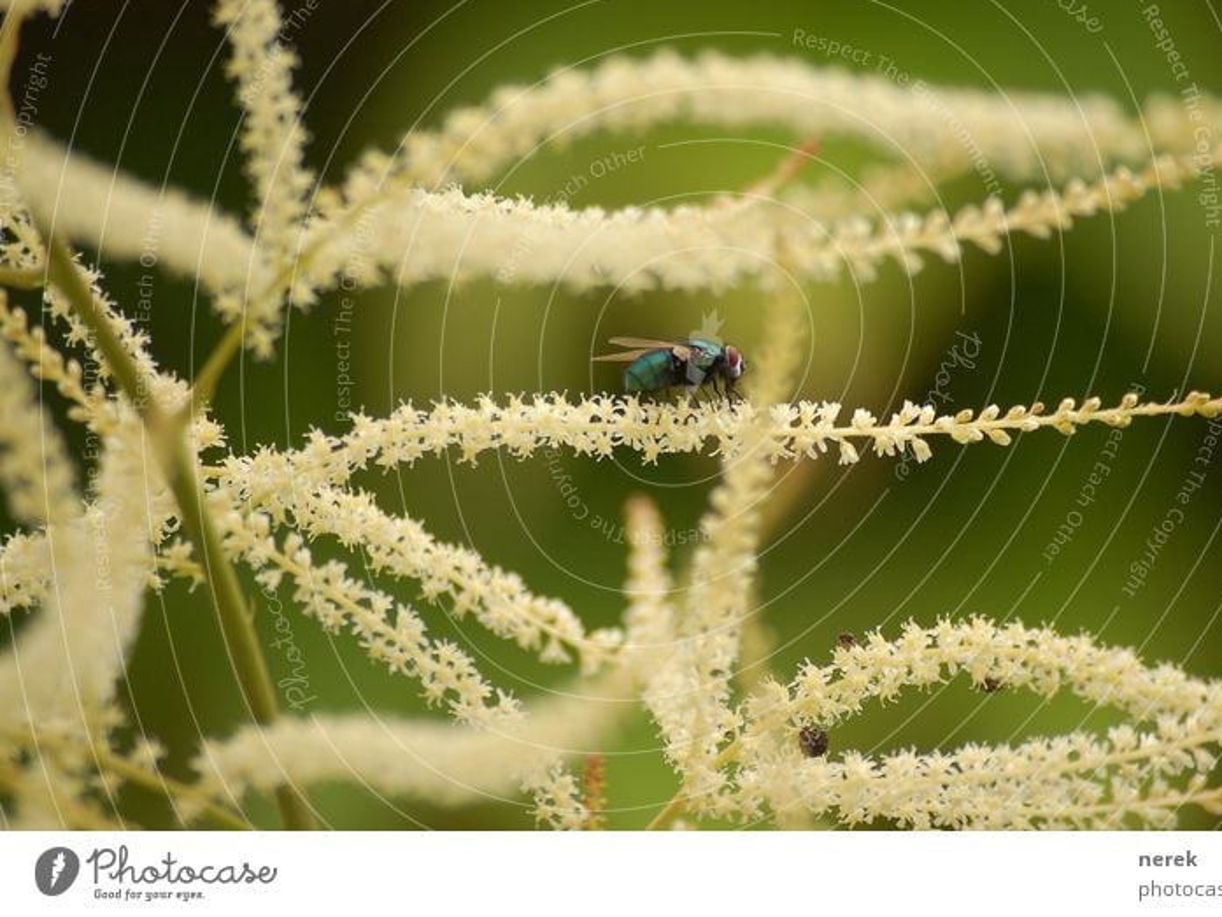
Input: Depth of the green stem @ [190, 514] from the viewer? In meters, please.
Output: 0.11 meters.
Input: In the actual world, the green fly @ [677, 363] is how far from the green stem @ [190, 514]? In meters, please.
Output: 0.03 meters.
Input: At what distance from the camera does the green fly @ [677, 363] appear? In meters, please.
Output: 0.13 meters.
